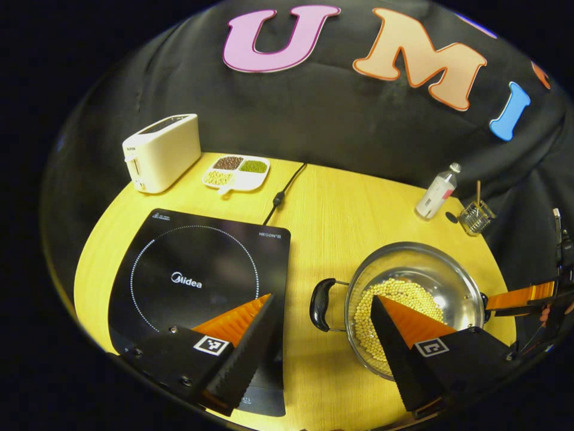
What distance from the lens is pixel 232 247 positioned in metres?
0.273

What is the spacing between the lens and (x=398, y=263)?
28.2cm

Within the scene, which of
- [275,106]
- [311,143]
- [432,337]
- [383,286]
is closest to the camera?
[432,337]

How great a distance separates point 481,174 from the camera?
43.6 centimetres

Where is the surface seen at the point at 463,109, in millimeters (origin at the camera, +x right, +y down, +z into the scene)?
(483, -370, 287)

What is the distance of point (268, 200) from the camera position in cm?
43.8

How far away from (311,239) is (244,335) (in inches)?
11.69

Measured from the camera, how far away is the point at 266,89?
42.5 centimetres

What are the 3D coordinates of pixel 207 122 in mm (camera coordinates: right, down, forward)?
(-282, -341, 527)

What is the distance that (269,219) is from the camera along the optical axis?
40.1 cm

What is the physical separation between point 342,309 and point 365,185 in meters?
0.414

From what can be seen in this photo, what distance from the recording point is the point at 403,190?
1.763ft

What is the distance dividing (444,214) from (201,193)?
2.374 ft

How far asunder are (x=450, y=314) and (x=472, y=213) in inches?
16.65

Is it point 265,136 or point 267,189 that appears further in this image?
point 265,136

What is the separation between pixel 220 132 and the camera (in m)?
0.551

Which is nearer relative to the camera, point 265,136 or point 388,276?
point 388,276

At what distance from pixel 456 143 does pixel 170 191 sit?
860 millimetres

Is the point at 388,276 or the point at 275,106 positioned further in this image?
the point at 275,106

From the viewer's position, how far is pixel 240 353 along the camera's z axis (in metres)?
0.071

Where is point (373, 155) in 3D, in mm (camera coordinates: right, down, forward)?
(258, -214, 518)

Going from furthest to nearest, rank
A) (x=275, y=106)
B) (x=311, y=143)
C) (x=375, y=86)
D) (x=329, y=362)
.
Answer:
1. (x=311, y=143)
2. (x=275, y=106)
3. (x=375, y=86)
4. (x=329, y=362)

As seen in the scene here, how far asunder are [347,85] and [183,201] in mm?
516
